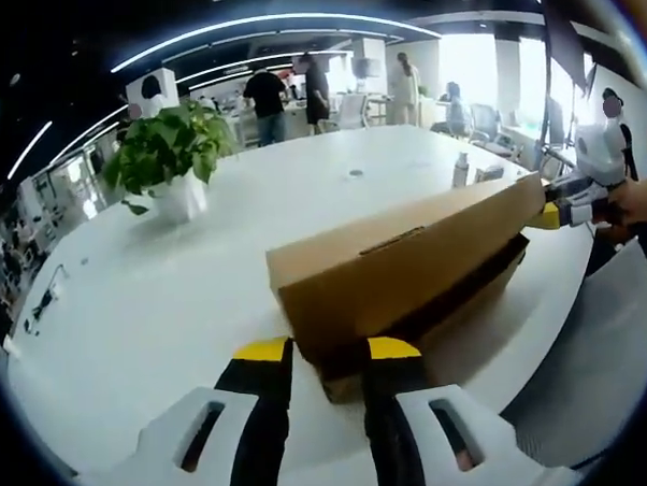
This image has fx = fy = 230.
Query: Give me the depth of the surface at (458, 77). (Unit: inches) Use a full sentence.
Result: The distance between the lens and the surface at (458, 77) is 131.2 in.
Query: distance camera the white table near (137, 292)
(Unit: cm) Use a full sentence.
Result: In camera coordinates, the white table near (137, 292) has a depth of 32.4 cm.
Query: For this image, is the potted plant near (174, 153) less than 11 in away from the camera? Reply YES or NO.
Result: NO
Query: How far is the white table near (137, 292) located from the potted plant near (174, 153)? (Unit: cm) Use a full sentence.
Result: The potted plant near (174, 153) lies at a distance from the white table near (137, 292) of about 29.5 cm.
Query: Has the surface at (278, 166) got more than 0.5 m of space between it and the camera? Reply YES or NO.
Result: YES
